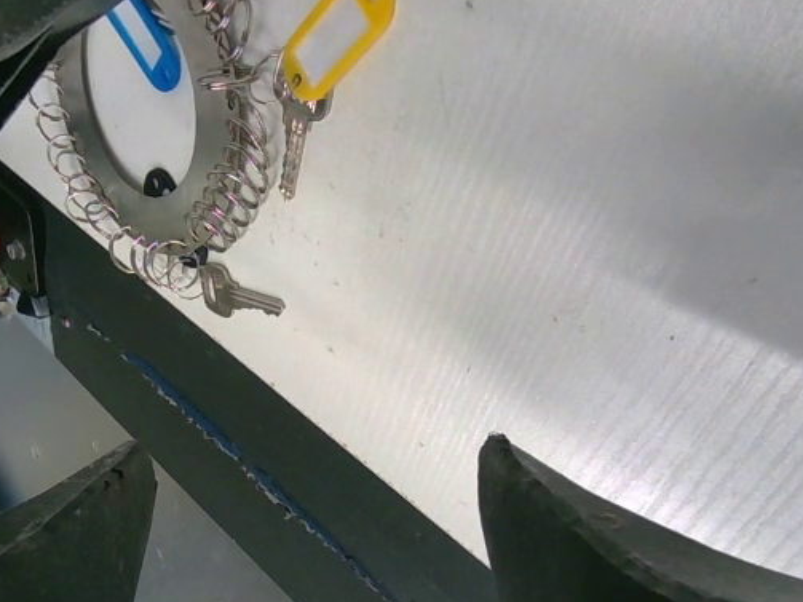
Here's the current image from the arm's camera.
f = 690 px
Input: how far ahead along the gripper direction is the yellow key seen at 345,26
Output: In the pointing direction, the distance still to close between the jaws and the yellow key seen at 345,26 is 5.2 inches.
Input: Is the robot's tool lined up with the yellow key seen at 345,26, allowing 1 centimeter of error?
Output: nope
